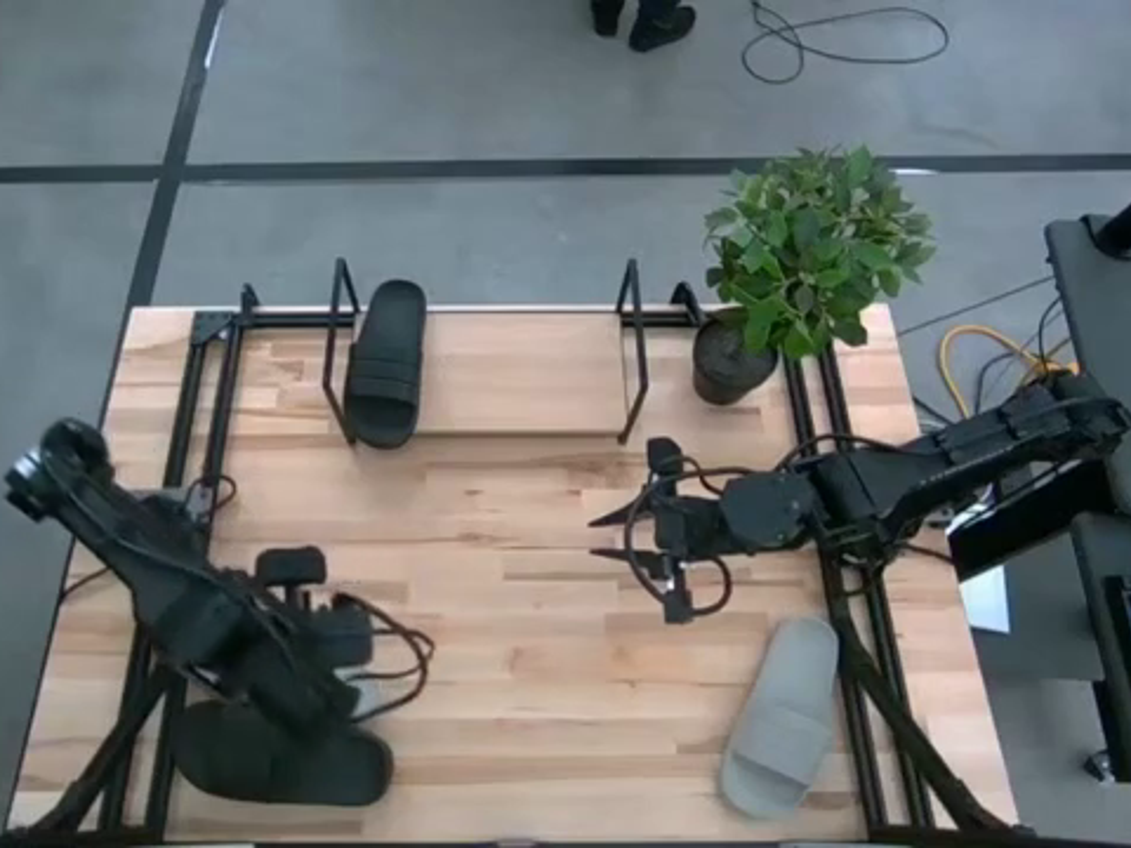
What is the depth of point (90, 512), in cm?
57.7
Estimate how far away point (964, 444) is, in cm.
67.5
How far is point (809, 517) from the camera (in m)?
0.67
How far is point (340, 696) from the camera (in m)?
0.56
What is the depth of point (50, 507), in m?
0.58
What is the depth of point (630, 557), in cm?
75.8
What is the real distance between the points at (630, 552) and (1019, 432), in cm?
36.4
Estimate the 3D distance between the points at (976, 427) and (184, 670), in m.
0.69
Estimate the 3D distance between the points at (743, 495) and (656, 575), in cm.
14.3
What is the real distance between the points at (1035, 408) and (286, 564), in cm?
69.7
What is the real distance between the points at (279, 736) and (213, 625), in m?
0.18
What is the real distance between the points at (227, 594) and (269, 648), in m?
0.06
